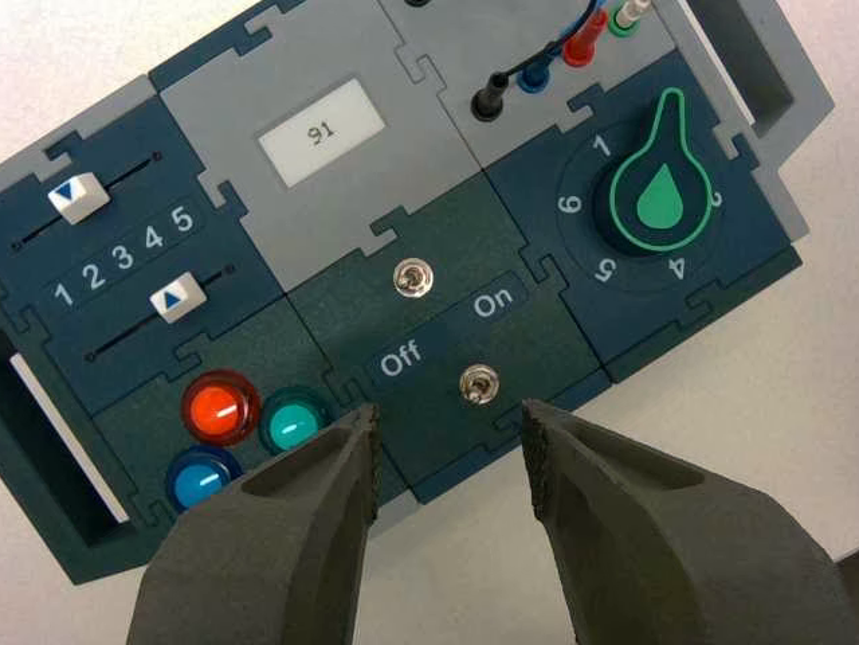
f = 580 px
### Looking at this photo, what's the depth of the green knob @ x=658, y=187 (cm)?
23.2 centimetres

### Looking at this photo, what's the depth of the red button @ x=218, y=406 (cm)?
24.4 centimetres

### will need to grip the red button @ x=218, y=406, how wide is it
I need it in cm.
3.3 centimetres

